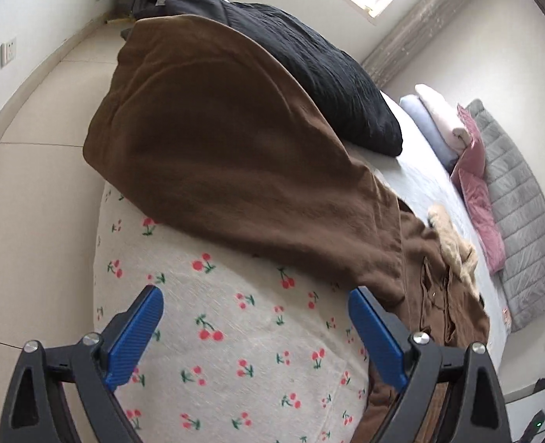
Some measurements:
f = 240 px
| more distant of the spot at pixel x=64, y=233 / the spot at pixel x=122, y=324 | the spot at pixel x=64, y=233 |
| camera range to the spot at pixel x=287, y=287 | 163 millimeters |
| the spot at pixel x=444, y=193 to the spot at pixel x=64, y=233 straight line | 1299 millimeters |
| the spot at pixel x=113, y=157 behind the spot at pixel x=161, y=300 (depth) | 28 millimeters |
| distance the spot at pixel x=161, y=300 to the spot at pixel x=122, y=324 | 33 millimeters |
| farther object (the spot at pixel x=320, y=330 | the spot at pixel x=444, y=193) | the spot at pixel x=444, y=193 |
